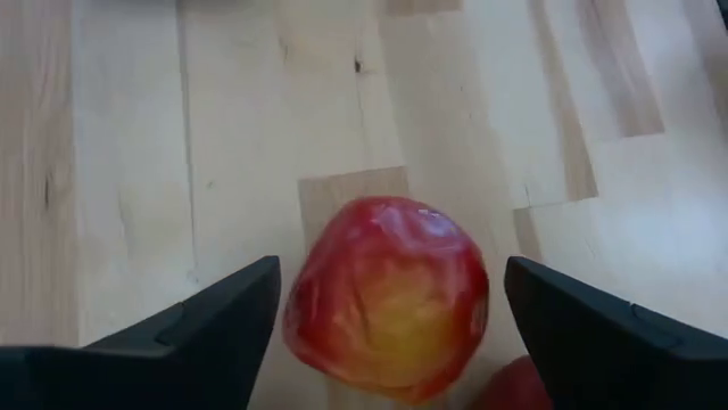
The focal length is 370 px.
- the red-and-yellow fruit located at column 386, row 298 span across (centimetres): 5.6
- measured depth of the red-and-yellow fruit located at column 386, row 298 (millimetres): 97
